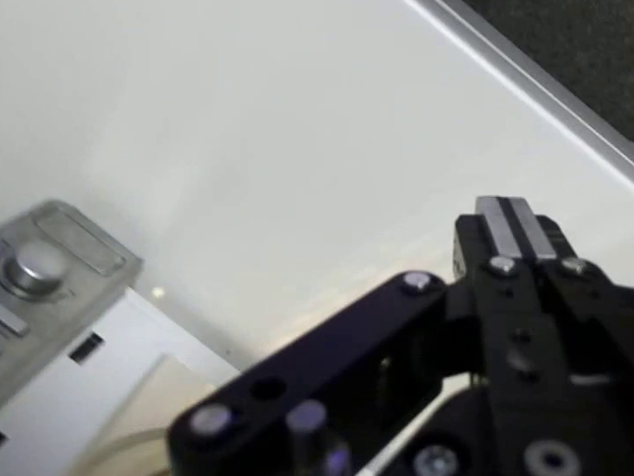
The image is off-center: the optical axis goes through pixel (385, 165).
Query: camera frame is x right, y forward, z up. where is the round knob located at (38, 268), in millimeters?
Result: [-212, 367, -63]
